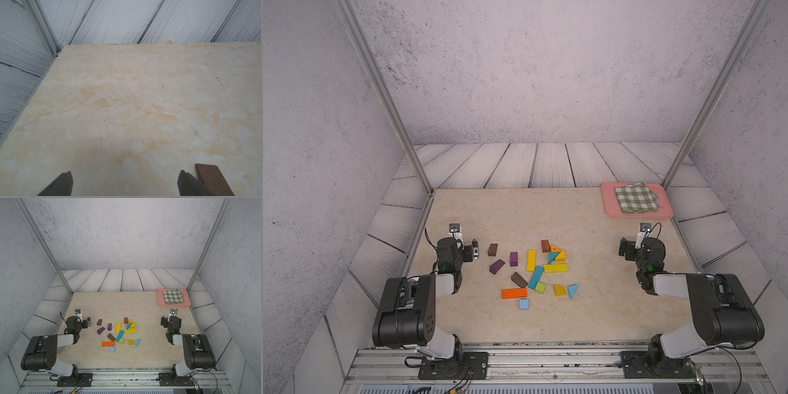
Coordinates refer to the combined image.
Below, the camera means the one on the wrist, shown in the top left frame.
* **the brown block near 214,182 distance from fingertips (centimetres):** 12.9
